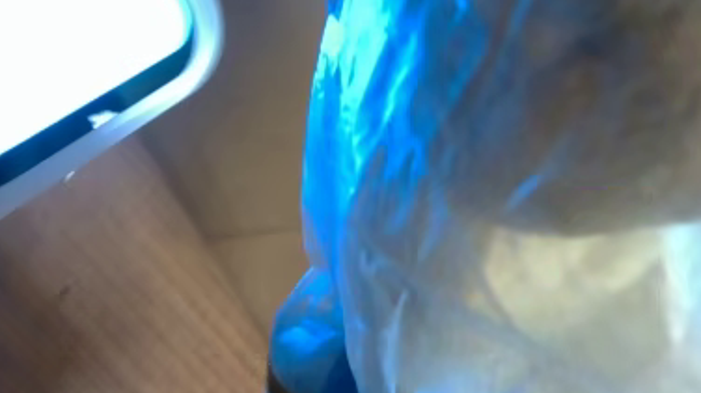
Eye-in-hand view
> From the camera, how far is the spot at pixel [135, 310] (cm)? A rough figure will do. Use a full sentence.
Seen from the camera, the spot at pixel [135, 310] lies at a depth of 26 cm.
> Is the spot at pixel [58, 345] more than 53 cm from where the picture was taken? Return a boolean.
False
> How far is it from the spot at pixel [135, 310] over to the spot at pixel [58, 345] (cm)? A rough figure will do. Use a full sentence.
The spot at pixel [58, 345] lies at a distance from the spot at pixel [135, 310] of about 4 cm.
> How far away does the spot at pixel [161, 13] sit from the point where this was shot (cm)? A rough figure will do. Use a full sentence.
Relative to the camera, the spot at pixel [161, 13] sits at a depth of 17 cm.
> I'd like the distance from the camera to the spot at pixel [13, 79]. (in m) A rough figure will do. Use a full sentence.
The depth of the spot at pixel [13, 79] is 0.14 m.
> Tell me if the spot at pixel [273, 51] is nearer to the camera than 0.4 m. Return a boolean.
True
